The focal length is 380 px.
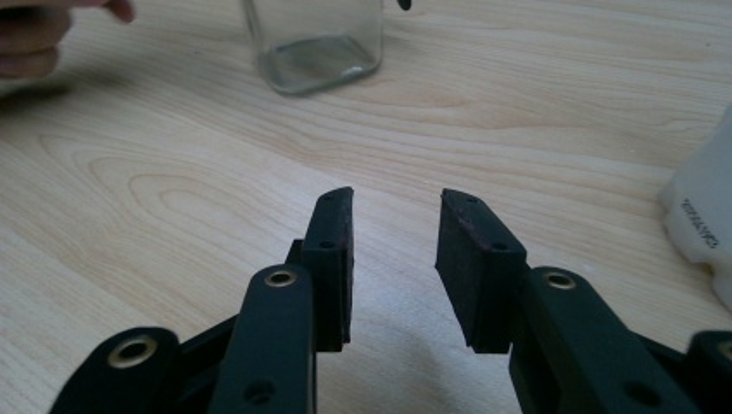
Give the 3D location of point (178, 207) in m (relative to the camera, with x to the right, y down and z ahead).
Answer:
(-0.083, 0.000, 0.166)

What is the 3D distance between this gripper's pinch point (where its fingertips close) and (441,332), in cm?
4.0

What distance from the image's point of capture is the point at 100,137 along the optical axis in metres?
0.202

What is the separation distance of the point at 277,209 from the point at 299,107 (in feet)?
0.246

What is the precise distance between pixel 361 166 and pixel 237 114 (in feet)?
0.274

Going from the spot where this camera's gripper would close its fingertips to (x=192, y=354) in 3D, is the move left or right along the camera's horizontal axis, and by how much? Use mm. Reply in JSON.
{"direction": "left", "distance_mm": 38}

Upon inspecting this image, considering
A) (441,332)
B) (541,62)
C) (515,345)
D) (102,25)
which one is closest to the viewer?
(515,345)

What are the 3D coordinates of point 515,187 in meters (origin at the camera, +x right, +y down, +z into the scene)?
(0.066, -0.009, 0.165)

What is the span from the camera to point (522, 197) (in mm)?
161

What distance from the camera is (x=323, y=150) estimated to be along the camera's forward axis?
0.610ft

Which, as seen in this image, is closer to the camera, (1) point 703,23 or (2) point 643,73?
(2) point 643,73

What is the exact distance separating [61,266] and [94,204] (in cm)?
3.3

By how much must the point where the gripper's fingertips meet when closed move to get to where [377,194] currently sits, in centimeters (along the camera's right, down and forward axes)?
(-0.4, -1.2, 5.3)

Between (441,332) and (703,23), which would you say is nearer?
(441,332)

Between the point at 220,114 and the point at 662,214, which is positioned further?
the point at 220,114

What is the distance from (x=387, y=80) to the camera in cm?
22.5

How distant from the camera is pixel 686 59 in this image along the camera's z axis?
0.226m

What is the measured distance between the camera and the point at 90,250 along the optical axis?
15.3 cm

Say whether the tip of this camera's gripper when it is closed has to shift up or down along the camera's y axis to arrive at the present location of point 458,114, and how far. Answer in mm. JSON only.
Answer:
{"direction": "up", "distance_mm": 56}

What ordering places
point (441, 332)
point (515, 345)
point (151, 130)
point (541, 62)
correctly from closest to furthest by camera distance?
point (515, 345)
point (441, 332)
point (151, 130)
point (541, 62)

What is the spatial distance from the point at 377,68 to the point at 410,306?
0.524 feet

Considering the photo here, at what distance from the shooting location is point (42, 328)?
5.17 inches

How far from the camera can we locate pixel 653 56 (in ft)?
0.753

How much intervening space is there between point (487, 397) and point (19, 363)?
0.496ft

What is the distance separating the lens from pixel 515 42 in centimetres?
24.9

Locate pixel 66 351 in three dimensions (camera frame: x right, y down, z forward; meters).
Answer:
(-0.101, 0.049, 0.126)

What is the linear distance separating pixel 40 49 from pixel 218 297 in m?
0.196
